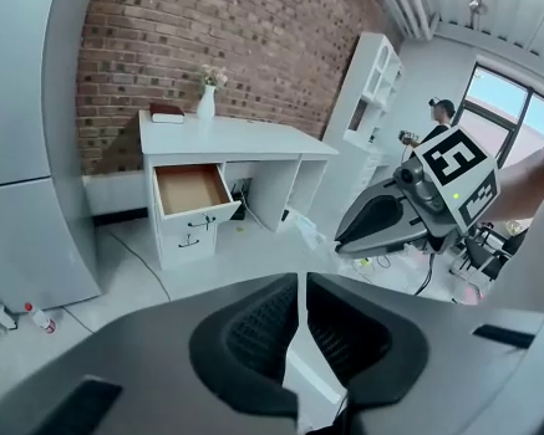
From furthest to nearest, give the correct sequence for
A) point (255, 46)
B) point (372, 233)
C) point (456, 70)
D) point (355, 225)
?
point (456, 70), point (255, 46), point (355, 225), point (372, 233)

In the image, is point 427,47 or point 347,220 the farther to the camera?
point 427,47

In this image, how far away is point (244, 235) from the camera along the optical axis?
162.2cm

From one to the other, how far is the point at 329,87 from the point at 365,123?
1056 mm

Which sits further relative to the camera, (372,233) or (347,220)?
(347,220)

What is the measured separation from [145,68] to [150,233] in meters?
1.128

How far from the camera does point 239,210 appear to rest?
181.2cm

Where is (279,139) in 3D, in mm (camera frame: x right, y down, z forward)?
(44, -554, 1267)

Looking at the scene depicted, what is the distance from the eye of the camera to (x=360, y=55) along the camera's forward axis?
1.485m

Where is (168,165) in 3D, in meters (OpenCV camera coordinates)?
(-0.557, -0.256, 0.937)

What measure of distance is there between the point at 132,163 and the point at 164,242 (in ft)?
2.210

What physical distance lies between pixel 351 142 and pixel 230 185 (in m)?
1.467

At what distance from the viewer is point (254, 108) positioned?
4.879 ft

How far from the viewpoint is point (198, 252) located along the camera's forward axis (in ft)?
4.123

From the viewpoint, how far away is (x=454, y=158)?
128 millimetres

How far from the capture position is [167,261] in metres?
1.139

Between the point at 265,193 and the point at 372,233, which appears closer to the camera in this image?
the point at 372,233

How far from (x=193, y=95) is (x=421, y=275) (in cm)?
276.8

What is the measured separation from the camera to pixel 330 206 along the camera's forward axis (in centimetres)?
238.1

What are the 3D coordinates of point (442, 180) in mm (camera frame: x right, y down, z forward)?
(167, -30, 138)

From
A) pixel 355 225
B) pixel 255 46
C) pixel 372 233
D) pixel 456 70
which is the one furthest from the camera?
pixel 456 70

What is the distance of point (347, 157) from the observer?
203.7 cm

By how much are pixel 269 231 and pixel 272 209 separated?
8.26 inches
